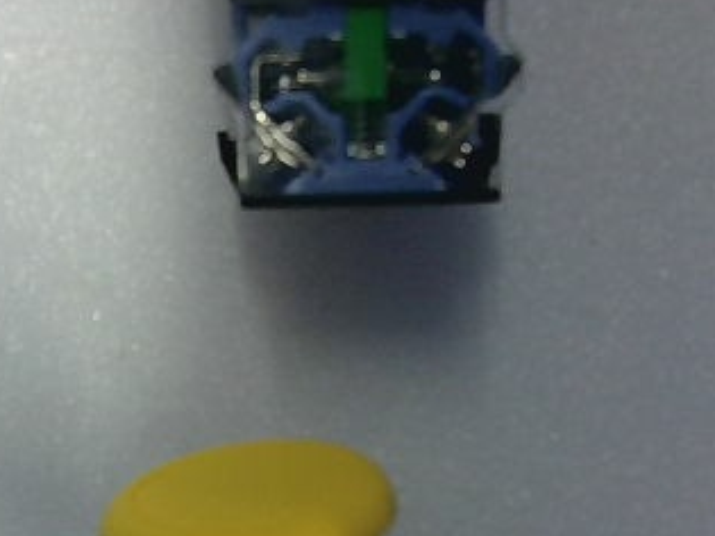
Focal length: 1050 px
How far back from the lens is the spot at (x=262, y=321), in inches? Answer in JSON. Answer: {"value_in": 6.6}
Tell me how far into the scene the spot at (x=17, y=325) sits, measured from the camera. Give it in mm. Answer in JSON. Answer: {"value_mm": 164}
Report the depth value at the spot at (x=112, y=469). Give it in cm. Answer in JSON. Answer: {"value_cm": 16.8}
